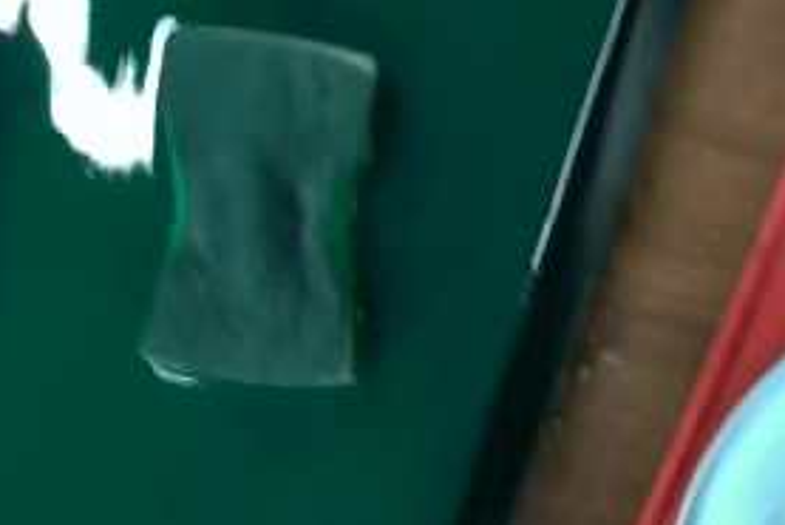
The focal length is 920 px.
Edge to edge, how wide is the green sponge, in inches?

1.8 in.

Can you estimate how long the green sponge is, in inches?

3.5 in.

How far does the green sponge lie from the point of view of this shot, in inches?

9.1 in.

